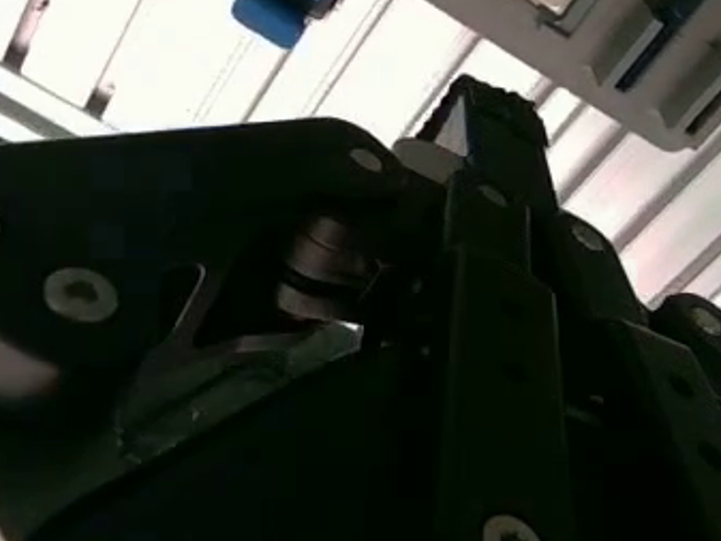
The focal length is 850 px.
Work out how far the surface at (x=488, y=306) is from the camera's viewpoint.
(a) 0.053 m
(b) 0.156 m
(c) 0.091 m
c
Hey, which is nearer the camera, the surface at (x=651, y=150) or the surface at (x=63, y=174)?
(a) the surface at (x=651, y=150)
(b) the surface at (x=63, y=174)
b
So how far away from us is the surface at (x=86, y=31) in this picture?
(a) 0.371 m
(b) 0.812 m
a
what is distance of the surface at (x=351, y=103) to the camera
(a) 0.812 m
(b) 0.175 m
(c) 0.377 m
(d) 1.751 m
c
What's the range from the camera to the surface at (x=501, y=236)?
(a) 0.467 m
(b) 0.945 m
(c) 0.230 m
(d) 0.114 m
d
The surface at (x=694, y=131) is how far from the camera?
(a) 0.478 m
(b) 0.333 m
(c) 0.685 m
b
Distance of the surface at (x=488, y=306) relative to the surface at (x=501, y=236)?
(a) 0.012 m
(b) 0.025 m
b
